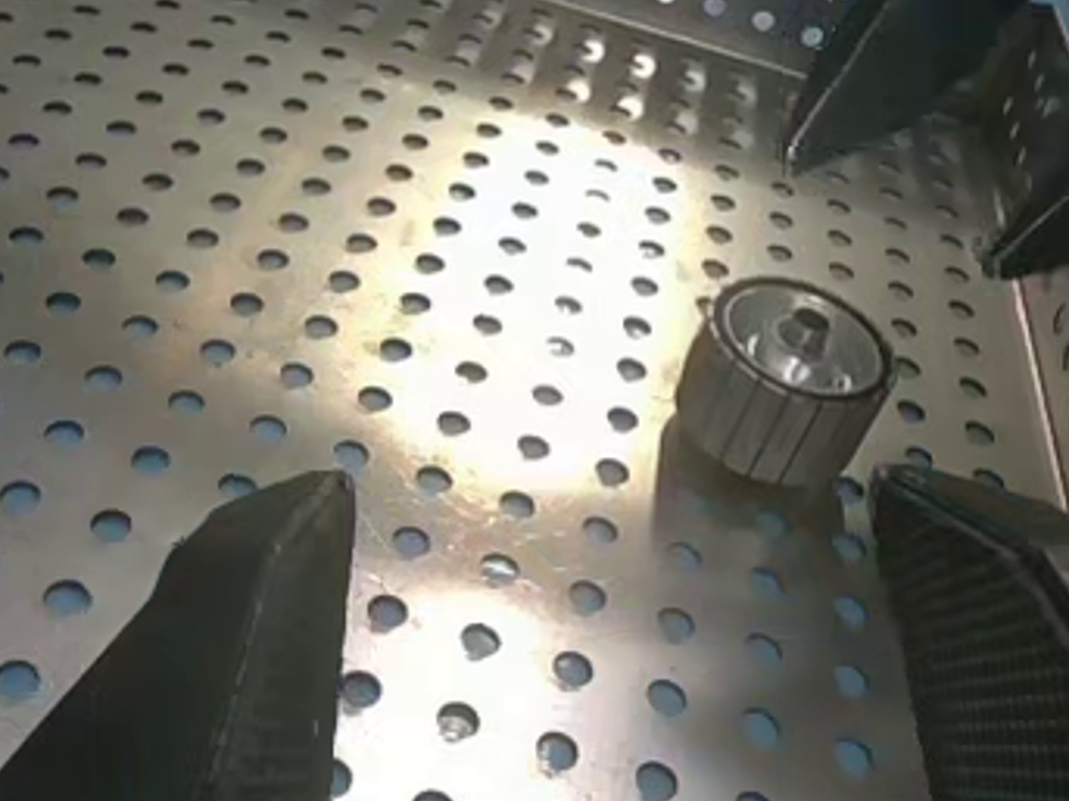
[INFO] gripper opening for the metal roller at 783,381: 3 centimetres
